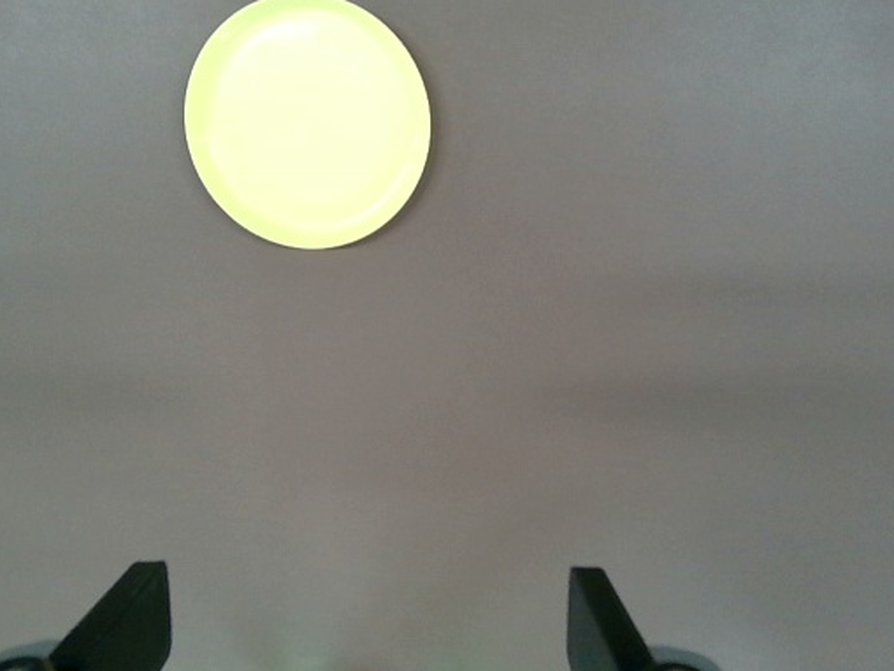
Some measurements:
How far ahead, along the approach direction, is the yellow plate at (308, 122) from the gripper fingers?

roughly 38.4 centimetres

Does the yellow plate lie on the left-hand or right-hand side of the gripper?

left

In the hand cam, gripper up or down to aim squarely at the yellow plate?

up

